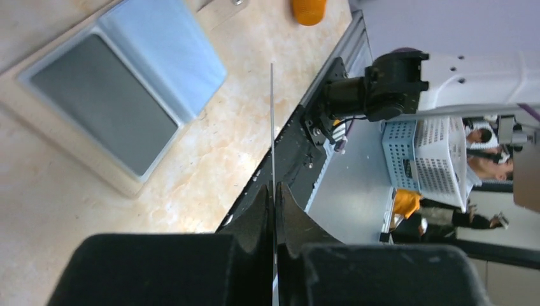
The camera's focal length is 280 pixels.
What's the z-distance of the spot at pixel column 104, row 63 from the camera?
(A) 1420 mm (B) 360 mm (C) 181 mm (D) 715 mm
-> C
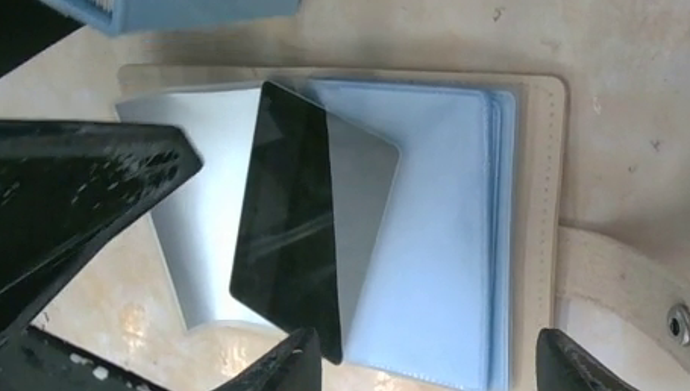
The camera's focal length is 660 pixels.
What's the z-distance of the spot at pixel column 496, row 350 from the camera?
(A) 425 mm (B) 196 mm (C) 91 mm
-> B
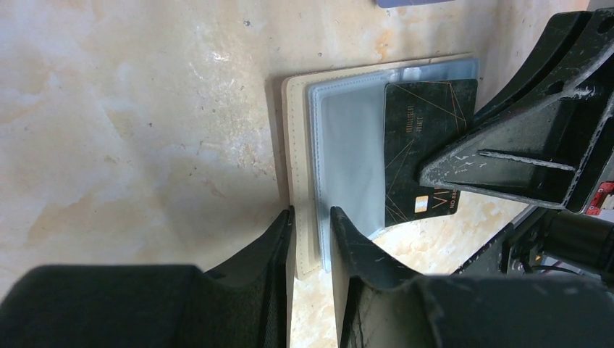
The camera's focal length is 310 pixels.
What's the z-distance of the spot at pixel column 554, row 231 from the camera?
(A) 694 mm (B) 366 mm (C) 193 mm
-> B
